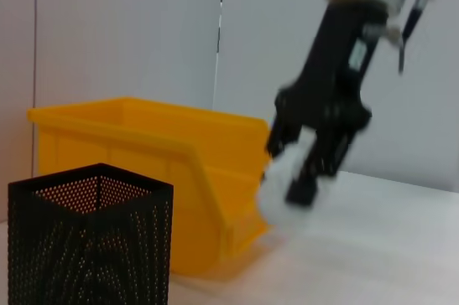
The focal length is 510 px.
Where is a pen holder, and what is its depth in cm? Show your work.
Pixel: (90, 239)
Edge pixels: (7, 234), (170, 234)
Size in the image = 170 − 7 = 163 px
True size ≈ 9.6 cm
Depth = focal length × true size / size in the image = 510 × 9.6 / 163 = 30.0 cm
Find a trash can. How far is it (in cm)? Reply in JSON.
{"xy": [157, 163], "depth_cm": 41.8}
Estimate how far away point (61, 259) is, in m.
0.282
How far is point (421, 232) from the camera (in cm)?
57.4
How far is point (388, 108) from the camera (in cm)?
78.2
